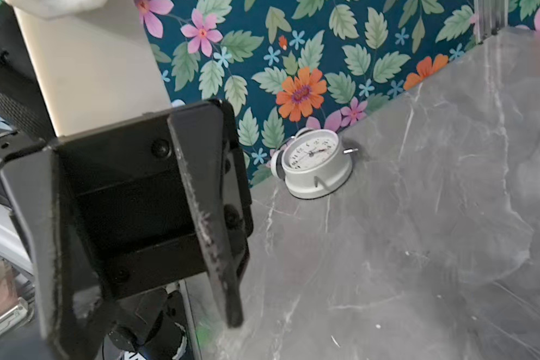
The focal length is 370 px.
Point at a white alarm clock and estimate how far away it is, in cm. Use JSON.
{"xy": [310, 163], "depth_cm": 60.6}
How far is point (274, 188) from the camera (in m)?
0.689
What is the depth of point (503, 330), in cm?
36.3
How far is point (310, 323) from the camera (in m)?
0.469
